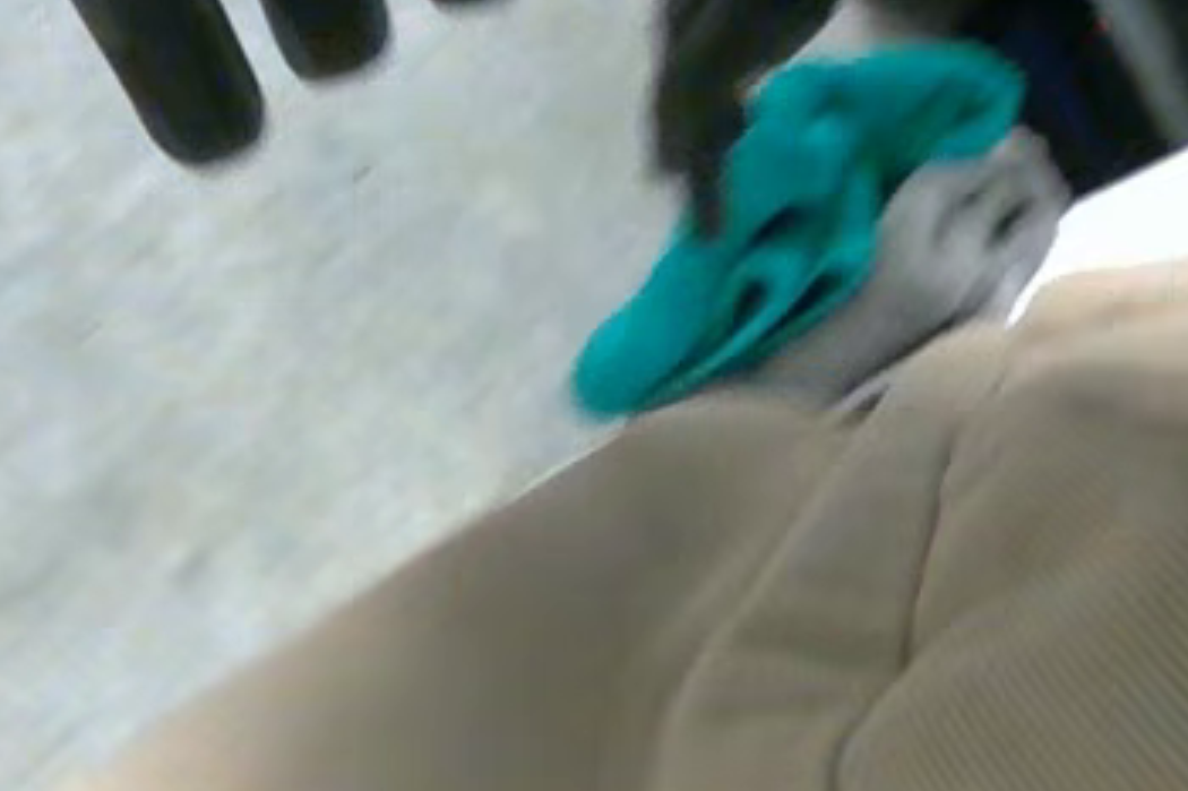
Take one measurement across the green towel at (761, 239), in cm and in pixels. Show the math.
Real span ≈ 23.1 cm
Opposite edges: (597, 412), (946, 46)
Span in pixels = sqrt((946 - 597)^2 + (412 - 46)^2) = 506 px
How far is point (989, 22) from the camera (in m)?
1.875
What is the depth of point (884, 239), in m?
0.557
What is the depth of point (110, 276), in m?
0.775
